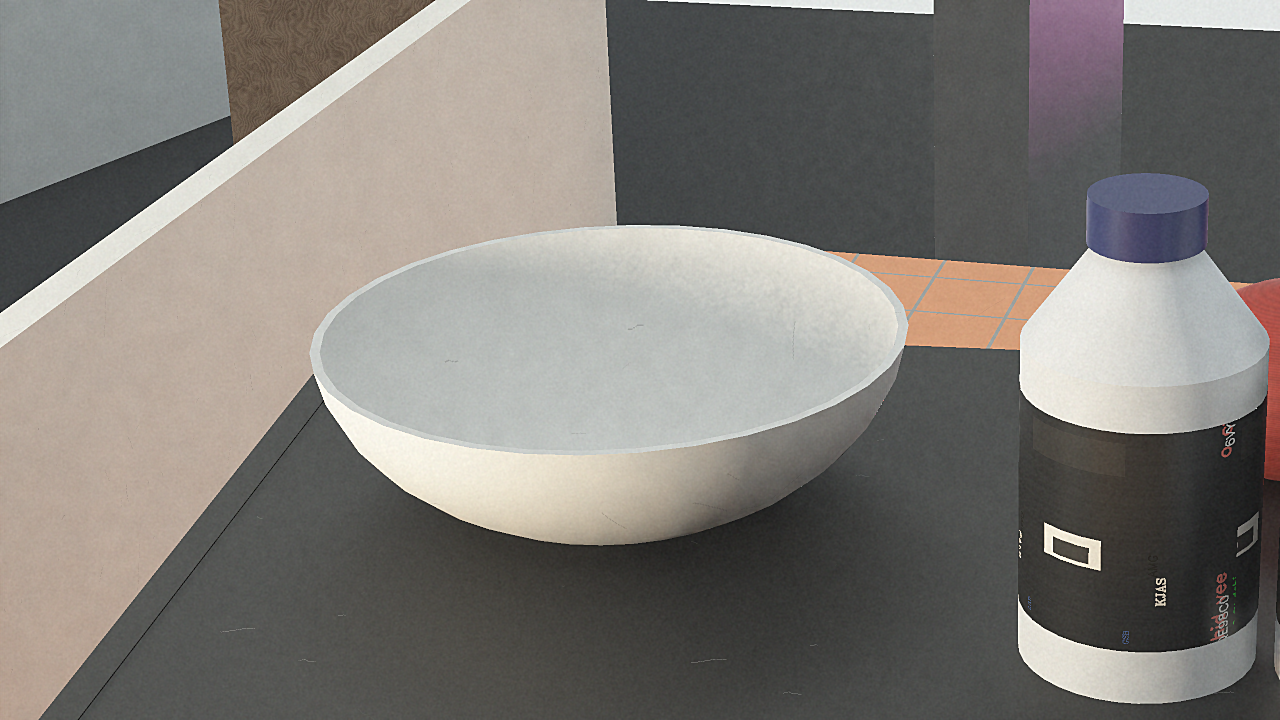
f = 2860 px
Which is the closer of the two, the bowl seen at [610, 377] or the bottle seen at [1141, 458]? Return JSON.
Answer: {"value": "bottle"}
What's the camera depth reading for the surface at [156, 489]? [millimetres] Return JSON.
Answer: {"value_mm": 1312}
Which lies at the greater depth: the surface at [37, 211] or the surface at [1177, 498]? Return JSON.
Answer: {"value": "surface at [37, 211]"}
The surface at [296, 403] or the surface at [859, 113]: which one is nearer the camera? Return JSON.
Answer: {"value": "surface at [296, 403]"}
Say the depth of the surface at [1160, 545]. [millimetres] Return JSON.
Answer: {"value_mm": 717}
